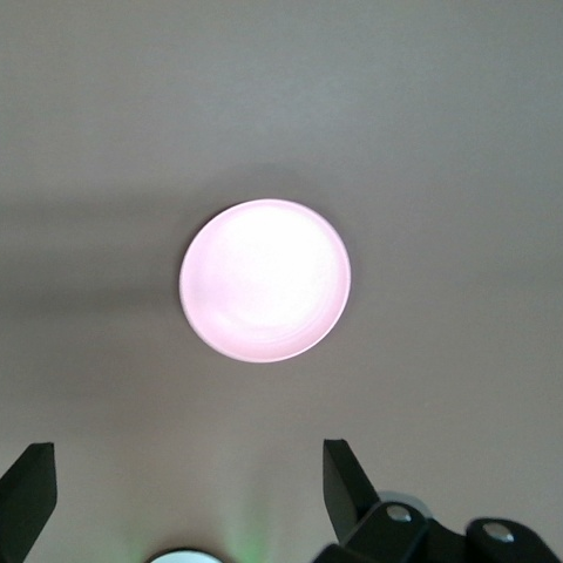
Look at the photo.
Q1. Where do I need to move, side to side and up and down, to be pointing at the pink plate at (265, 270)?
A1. Right 6.9cm and up 3.1cm.

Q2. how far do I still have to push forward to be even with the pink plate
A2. 38.1cm.

